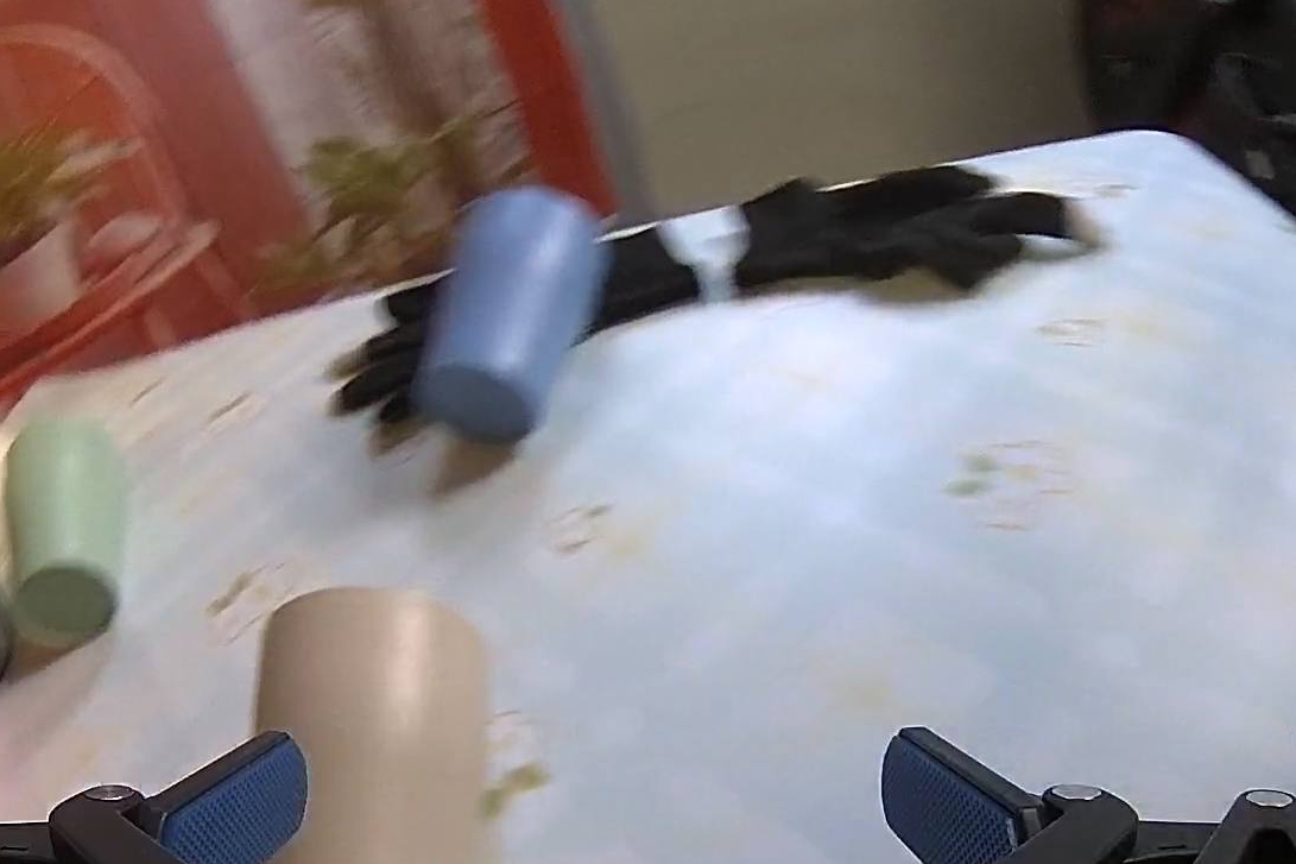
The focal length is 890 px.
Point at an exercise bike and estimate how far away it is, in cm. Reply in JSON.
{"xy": [1200, 44], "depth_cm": 72.9}
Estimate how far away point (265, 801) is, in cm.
11.6
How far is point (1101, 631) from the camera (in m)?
0.232
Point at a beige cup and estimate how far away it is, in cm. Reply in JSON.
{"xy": [374, 676], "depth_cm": 21.5}
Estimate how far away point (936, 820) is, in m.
0.109
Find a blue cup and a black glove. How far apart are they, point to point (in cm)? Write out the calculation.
Blue cup: pixel (519, 296), depth ≈ 35.9 cm
Black glove: pixel (645, 279), depth ≈ 41.8 cm
Offset across the image ≈ 6.1 cm
Depth offset = 41.8 − 35.9 = 5.9 cm
Total distance = √(offset across the image² + depth offset²) = √(6.1² + 5.9²) = 8.5 cm
